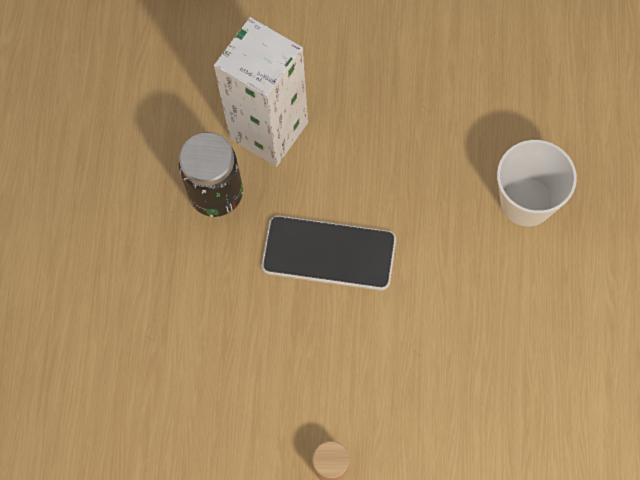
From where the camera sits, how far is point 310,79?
1.544 metres

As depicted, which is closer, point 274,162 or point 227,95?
point 227,95

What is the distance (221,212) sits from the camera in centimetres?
147.0

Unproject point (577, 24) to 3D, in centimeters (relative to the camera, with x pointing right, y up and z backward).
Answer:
(32.3, 27.0, -156.1)

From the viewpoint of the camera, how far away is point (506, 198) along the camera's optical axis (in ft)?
4.593

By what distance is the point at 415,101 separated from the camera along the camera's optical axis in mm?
1531

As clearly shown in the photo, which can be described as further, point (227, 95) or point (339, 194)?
point (339, 194)

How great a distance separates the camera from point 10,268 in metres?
1.471

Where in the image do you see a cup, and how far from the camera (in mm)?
(534,181), 1489 mm

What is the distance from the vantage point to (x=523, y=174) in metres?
1.482

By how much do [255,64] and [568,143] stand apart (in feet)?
1.368

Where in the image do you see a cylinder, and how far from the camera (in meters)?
(331, 461), 1.340 meters

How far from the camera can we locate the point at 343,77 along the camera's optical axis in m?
1.544

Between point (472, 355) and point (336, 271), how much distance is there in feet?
0.606

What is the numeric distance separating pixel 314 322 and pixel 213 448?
18.5 centimetres

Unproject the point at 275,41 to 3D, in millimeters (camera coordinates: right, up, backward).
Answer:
(-48, 214, -1340)

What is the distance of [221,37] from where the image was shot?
156.5 centimetres

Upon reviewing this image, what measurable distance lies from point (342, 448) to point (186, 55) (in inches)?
21.23
